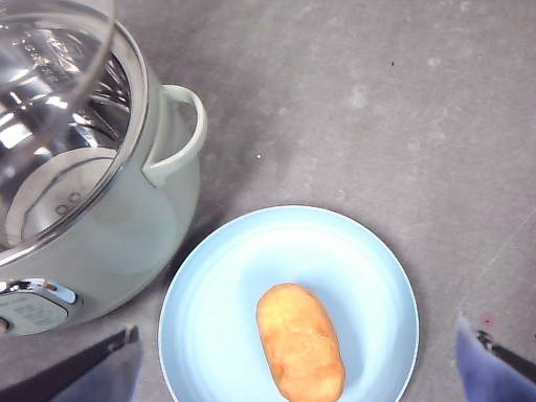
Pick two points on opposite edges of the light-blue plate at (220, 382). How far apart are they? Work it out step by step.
Physical size ≈ 19.6 cm
Edge pixels: (159, 334), (418, 334)
Apparent size = 418 - 159 = 259 px
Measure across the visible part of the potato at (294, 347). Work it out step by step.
Physical size ≈ 5.0 cm
Edge pixels: (266, 357), (335, 335)
Apparent size = √((335 - 266)² + (357 - 335)²) = 72 px
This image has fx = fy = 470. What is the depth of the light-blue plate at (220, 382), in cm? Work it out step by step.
Distance = focal length · physical size / apparent size = 470 · 19.6 / 259 = 35.6 cm
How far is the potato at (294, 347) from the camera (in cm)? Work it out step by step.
Distance = focal length · physical size / apparent size = 470 · 5.0 / 72 = 32.6 cm
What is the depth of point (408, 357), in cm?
34.9
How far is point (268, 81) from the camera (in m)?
0.488
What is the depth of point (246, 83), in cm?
49.0
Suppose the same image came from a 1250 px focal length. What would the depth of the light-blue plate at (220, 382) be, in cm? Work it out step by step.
Distance = focal length · physical size / apparent size = 1250 · 19.6 / 259 = 94.6 cm
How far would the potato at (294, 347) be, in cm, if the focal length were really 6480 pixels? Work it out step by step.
Distance = focal length · physical size / apparent size = 6480 · 5.0 / 72 = 450.0 cm
